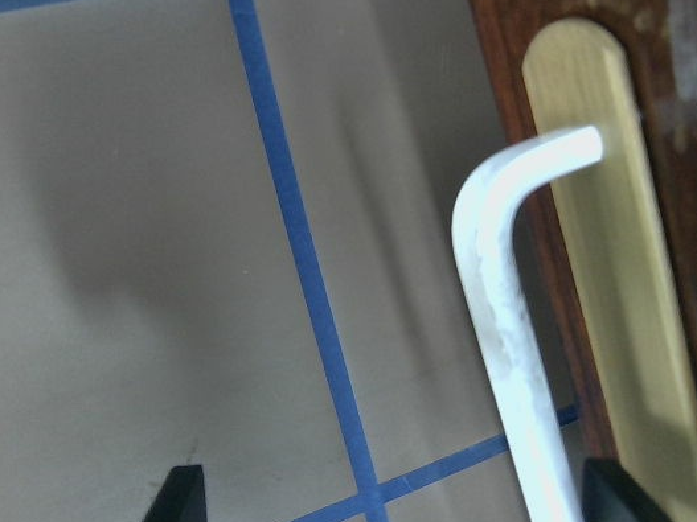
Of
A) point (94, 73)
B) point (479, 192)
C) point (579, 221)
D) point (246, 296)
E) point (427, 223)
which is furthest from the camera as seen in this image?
point (427, 223)

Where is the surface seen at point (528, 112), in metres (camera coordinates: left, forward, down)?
(-0.054, 0.183, -0.044)

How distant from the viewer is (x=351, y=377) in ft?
0.91

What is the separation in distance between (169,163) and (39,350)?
0.291ft

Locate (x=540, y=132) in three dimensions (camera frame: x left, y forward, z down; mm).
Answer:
(-55, 175, -37)

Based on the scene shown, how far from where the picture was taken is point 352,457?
0.925 ft

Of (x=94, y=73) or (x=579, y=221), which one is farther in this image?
(x=94, y=73)

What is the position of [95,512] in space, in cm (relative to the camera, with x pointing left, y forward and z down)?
(10.3, 25.0, 10.3)

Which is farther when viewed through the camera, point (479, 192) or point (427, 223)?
point (427, 223)

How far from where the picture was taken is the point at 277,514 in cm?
27.4

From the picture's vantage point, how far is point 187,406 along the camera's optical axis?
0.26 m

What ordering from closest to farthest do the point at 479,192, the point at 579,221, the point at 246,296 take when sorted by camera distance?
the point at 479,192 < the point at 579,221 < the point at 246,296

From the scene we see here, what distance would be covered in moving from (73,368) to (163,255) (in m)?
0.06

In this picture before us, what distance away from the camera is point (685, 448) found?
0.17 m

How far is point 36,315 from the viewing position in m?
0.23

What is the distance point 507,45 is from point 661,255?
7.6 centimetres

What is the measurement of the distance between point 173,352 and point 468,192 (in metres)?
0.15

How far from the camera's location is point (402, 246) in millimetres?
277

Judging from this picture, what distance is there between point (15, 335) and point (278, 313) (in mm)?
102

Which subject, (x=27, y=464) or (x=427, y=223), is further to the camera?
(x=427, y=223)

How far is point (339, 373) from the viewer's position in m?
0.28

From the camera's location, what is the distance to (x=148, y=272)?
245 mm

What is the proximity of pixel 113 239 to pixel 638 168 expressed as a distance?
0.19 meters
